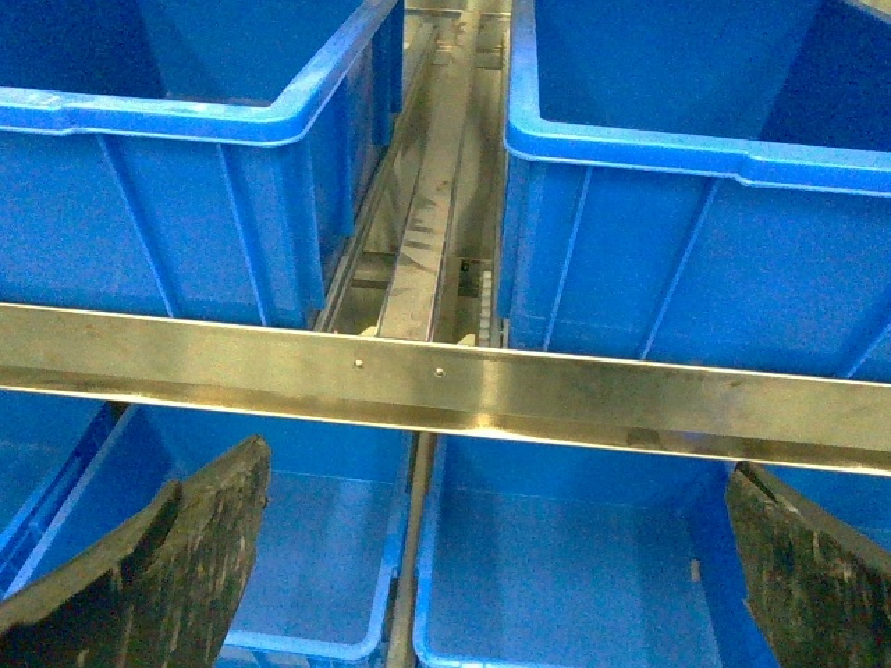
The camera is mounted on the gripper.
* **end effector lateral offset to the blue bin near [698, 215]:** right 0.123 m
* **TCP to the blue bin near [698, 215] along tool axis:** 0.203 m
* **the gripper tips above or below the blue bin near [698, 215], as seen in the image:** below
